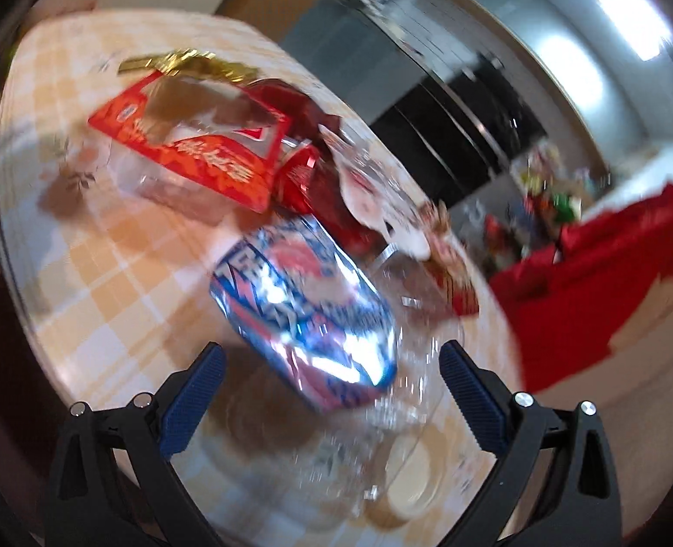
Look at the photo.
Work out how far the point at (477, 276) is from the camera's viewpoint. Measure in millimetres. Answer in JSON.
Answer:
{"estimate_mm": 521}
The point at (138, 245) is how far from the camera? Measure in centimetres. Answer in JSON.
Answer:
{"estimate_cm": 12.3}
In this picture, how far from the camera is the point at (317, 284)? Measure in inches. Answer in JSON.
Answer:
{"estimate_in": 6.0}
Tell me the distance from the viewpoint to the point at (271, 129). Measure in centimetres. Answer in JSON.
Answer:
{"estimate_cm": 18.7}
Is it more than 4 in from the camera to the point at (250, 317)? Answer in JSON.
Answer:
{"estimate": true}
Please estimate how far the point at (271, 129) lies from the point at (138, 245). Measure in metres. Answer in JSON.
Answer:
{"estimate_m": 0.133}
